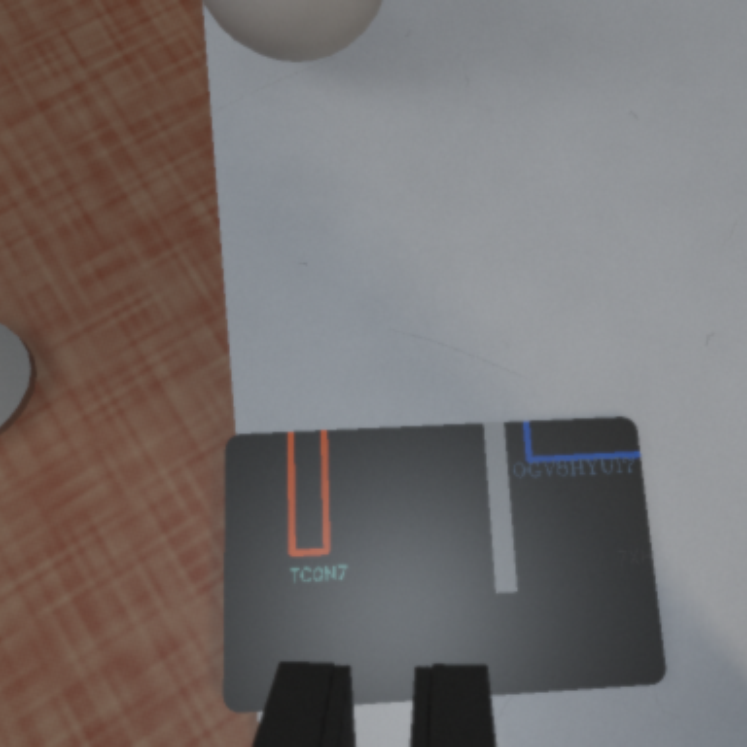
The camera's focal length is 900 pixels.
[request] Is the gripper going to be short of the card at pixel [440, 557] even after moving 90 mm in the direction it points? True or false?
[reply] False
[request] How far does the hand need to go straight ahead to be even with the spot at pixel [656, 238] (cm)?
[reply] ~11.0 cm
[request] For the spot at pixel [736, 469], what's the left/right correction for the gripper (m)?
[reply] 0.068 m to the right
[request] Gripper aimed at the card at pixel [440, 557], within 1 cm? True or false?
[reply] False
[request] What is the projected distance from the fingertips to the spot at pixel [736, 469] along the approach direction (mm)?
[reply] ~74 mm
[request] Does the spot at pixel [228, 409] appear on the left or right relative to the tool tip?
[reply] Left
